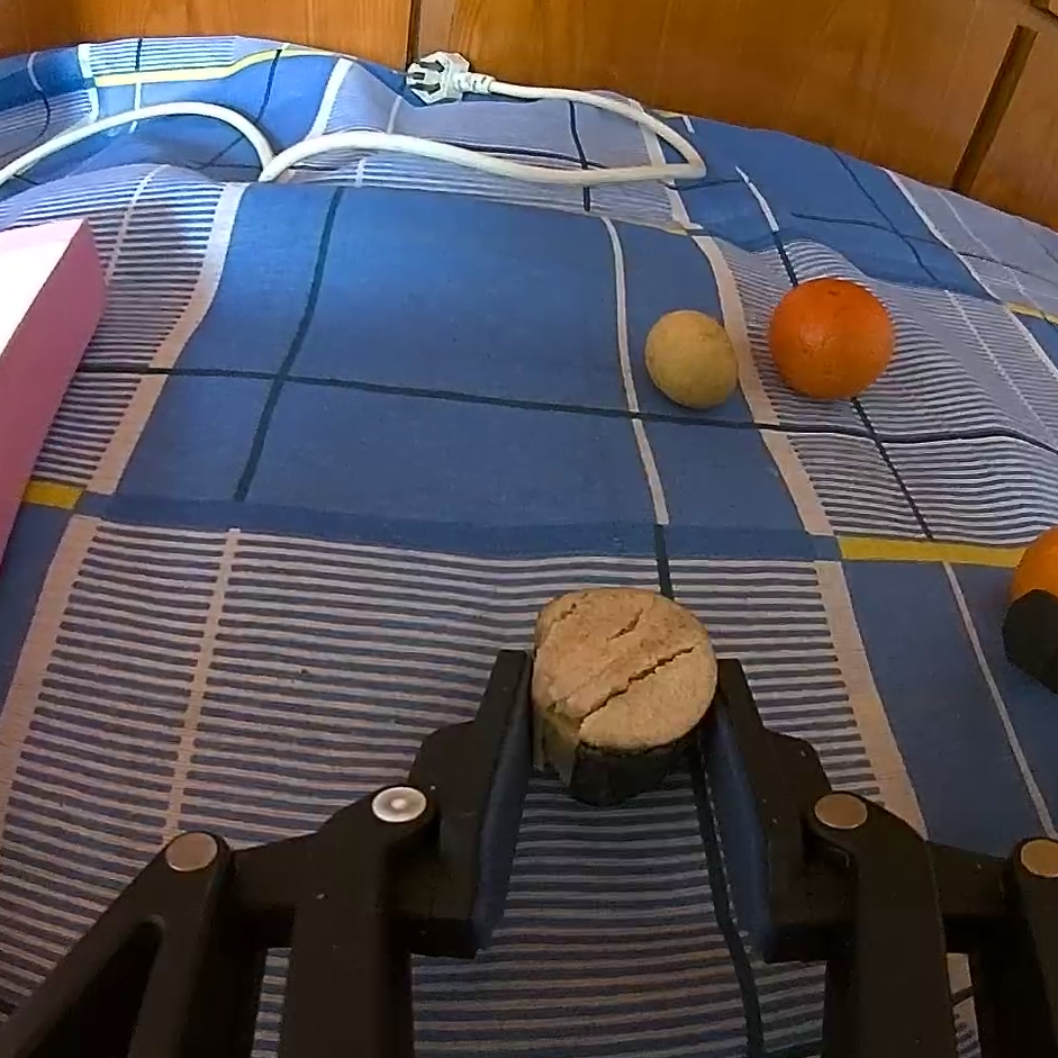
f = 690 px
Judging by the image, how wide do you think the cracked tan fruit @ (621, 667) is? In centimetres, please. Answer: 3 cm.
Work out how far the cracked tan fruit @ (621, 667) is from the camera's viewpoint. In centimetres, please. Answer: 11 cm.
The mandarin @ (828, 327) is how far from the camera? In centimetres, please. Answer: 20 cm.
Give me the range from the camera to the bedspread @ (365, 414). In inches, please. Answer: 6 in.
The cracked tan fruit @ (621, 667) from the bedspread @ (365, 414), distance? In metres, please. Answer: 0.10 m.
